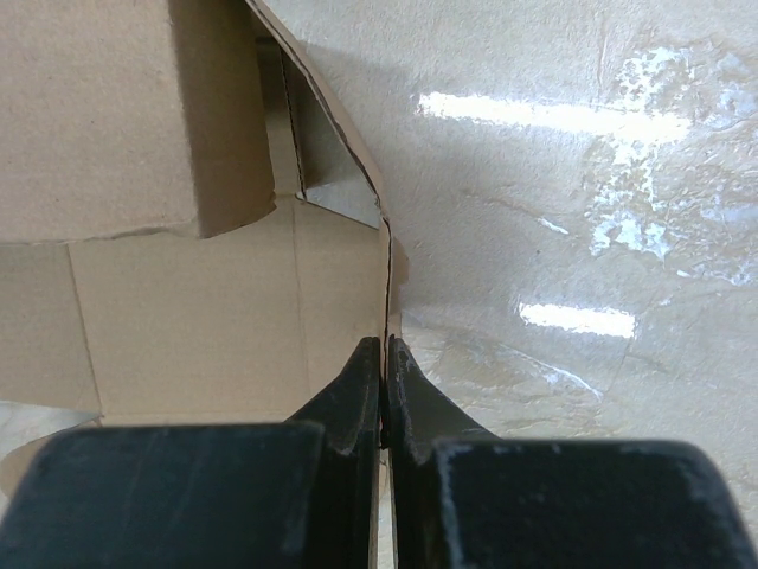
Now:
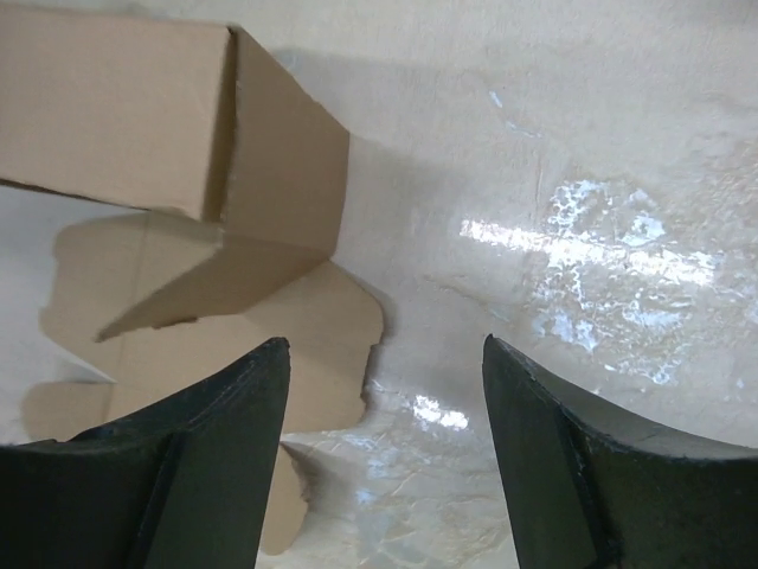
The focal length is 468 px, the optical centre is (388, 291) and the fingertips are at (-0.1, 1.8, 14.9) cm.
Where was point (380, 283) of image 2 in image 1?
[411, 203]
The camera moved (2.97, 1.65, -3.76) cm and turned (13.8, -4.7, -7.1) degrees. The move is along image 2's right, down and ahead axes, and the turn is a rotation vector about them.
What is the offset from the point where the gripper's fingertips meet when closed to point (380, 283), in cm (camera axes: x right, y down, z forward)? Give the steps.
Same point in image 1: (411, 203)
Lens distortion: small
Without the rotation = (411, 203) rotated by (-13.8, 4.7, 7.1) degrees = (453, 322)
Parallax in x = 453 - 380 = 73 px
Pixels from centre = 453 - 388 = 65 px
Depth = (focal length * move right - pixels from centre * move ahead) / parallax = (468 * 2.97 - 65 * (-3.76)) / 73 = (1389.96 - (-244.4)) / 73 = 1634.36 / 73 = 22.4 cm
Right of the camera = (x - centre x) * depth / focal length = (380 - 388) * 22.4 / 468 = -0.4 cm
Down from the camera = (y - centre y) * depth / focal length = (283 - 291) * 22.4 / 468 = -0.4 cm
From the fingertips = (right, down, depth) - fingertips = (-0.4, -0.4, 22.4) - (-0.1, 1.8, 14.9) = (-0.3, -2.2, 7.5) cm
Between the fingers? no
